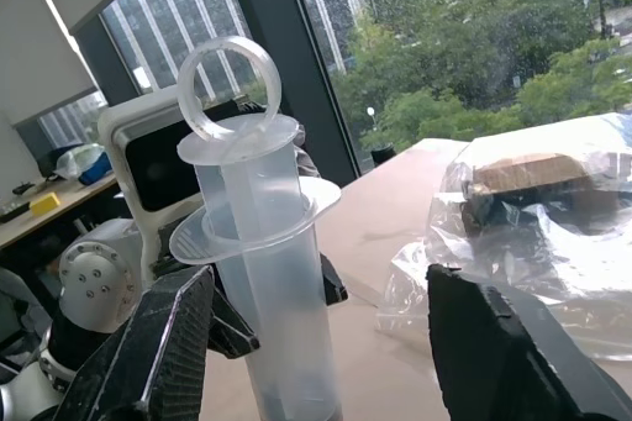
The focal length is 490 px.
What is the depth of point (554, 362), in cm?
6.3
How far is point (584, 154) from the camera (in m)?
0.458
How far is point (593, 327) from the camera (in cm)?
36.2
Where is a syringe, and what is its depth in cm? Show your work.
Pixel: (253, 229)
Opposite edges: (178, 258), (319, 255)
Apparent size = sqrt((319 - 178)**2 + (258 - 255)**2) = 141 px
Real size ~ 4.6 cm
Depth = focal length * real size / apparent size = 490 * 4.6 / 141 = 16.0 cm
